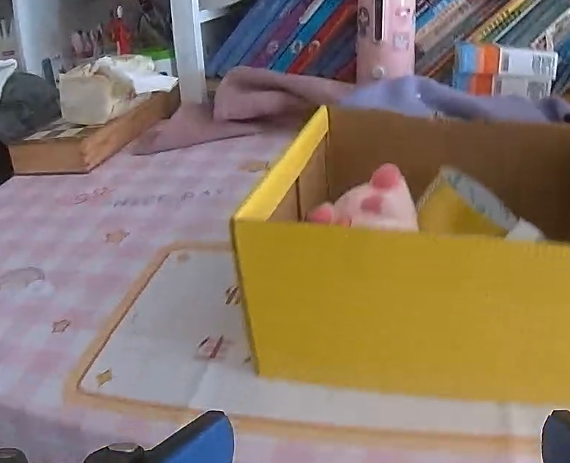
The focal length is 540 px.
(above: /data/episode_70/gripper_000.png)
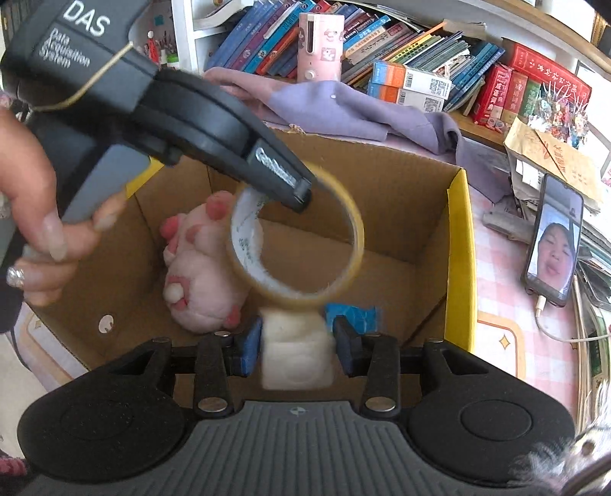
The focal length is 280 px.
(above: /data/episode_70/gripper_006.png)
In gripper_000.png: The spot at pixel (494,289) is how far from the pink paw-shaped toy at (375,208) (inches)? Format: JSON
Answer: {"estimate_in": 5.6}
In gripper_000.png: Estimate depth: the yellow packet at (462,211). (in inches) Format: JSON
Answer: {"estimate_in": 15.6}
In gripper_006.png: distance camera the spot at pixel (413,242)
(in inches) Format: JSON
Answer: {"estimate_in": 9.6}
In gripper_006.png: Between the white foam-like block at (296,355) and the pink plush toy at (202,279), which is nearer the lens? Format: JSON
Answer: {"estimate": "white foam-like block"}
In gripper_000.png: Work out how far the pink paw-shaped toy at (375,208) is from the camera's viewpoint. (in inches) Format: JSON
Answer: {"estimate_in": 15.6}
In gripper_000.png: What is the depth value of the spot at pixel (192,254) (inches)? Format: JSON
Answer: {"estimate_in": 19.5}
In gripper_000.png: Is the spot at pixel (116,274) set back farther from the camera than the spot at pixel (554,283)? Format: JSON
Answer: {"estimate": true}
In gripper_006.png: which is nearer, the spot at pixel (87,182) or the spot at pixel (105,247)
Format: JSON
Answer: {"estimate": "spot at pixel (87,182)"}
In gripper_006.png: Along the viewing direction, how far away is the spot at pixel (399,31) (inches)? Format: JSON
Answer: {"estimate_in": 15.4}
